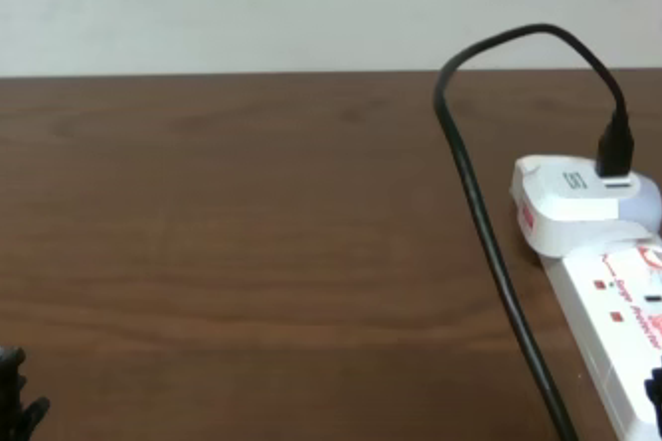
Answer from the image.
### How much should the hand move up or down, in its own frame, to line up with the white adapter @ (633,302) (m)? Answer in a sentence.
In the gripper's frame, the vertical correction needed to align with the white adapter @ (633,302) is 0.11m down.

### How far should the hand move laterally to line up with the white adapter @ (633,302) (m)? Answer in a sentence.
The lateral offset of the white adapter @ (633,302) from the gripper fingertips is 0.14m right.

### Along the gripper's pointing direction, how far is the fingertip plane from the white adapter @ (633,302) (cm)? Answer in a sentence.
The along-axis distance from the fingertips to the white adapter @ (633,302) works out to 18cm.

